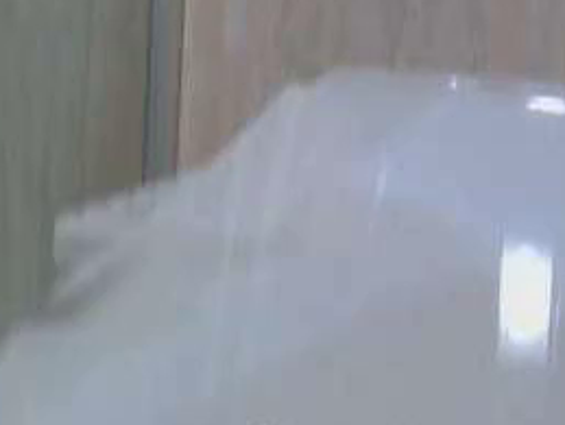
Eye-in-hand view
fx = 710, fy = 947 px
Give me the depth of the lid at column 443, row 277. ~381 mm.
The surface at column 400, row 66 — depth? ~883 mm.
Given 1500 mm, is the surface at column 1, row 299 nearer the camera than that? Yes.
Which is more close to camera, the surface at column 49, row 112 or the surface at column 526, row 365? The surface at column 526, row 365.
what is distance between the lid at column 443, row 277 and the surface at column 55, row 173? ~724 mm.
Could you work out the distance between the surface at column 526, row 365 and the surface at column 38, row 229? ~795 mm.
